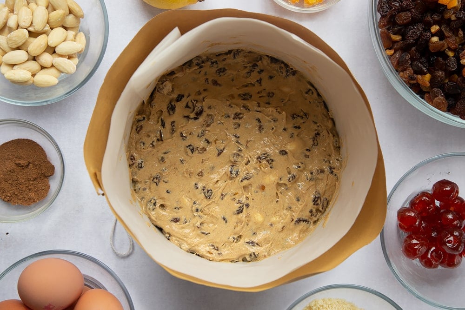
Input: The red glace cherry at (x=445, y=190) — depth in meters? Answer in JSON.
Output: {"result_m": 0.629}
Input: What's the range from the camera to the brown paper wrapping at (x=188, y=23) in meters? Answer in JSON.
Output: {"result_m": 0.556}
Input: how far away is point (x=308, y=155) from the camera in this shot
In meters, please. Answer in JSON.
Output: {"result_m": 0.621}
Input: How far does point (x=211, y=244) lie from the point of view of this shot in meters? Answer in JSON.
Output: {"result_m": 0.608}
